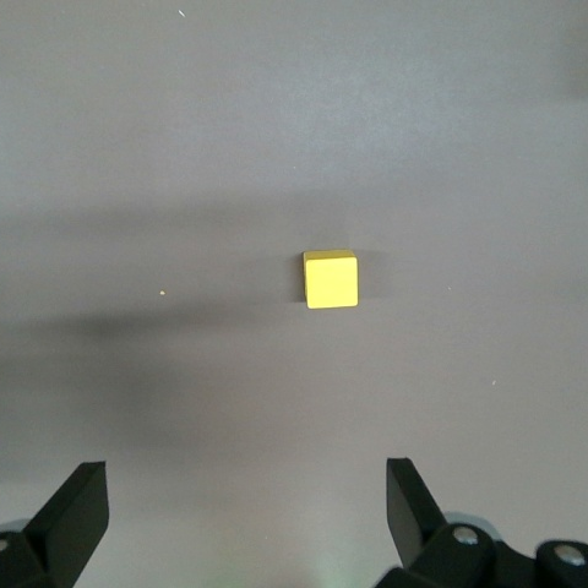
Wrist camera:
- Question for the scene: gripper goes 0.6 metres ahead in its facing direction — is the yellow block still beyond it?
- No
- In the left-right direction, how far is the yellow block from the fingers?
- Close to 0.065 metres right.
